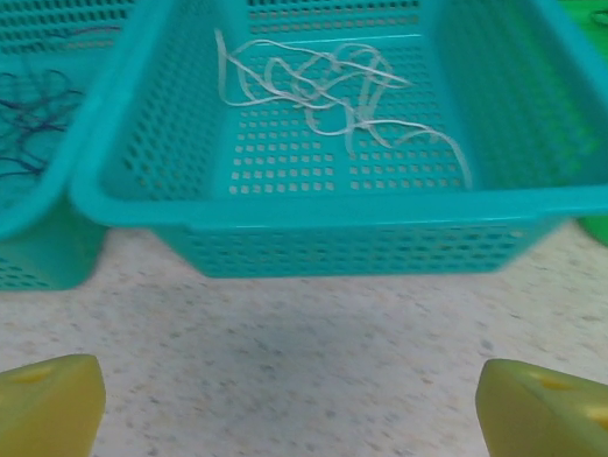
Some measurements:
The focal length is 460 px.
Question: Which of these two is further from the camera: the spot at (16,392), the spot at (185,43)?
Answer: The spot at (185,43).

Question: Tell me the distance between the spot at (26,121) and the spot at (338,56).
Answer: 30.3 centimeters.

Question: If I'm looking through this camera, how far away is the spot at (596,213)?
Answer: 17.9 centimeters.

Question: is the spot at (338,56) more distant from the lens than the spot at (496,91)
Answer: Yes.

Question: Along the viewing direction, how far away is the spot at (26,121)?
Answer: 40.8 centimeters.

